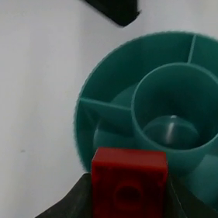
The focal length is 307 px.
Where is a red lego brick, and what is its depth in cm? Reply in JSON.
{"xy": [129, 182], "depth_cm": 12.5}
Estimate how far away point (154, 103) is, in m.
0.252
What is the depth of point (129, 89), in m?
0.298
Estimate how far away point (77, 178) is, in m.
0.303
